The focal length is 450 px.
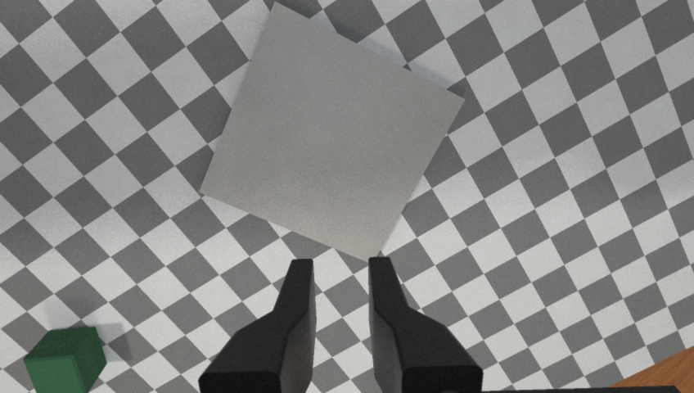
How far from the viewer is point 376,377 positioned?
102 millimetres

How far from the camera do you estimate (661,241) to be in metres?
0.235

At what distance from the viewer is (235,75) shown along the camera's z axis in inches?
7.74

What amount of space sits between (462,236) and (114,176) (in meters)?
0.170

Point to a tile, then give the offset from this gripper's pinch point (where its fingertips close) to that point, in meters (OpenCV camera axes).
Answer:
(327,136), offset (-0.007, -0.052, 0.083)

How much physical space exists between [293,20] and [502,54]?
0.091 metres

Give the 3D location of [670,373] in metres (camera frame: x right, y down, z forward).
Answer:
(0.192, 0.105, 0.269)

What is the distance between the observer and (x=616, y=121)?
21.1 cm

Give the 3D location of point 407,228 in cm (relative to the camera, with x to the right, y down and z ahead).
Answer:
(3.0, 1.6, 22.6)

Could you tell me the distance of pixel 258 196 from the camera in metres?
0.212

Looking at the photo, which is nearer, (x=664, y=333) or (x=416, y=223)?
(x=416, y=223)

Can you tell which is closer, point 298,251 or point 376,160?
point 376,160

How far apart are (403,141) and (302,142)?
4.6cm

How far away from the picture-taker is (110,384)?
0.252 meters

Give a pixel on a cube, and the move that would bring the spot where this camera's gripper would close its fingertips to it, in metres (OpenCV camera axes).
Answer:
(66, 361), offset (-0.133, 0.054, 0.097)

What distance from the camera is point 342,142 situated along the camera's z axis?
0.204 meters

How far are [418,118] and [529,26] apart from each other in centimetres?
6.0

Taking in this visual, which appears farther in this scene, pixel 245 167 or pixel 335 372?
pixel 335 372

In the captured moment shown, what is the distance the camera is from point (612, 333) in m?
0.254
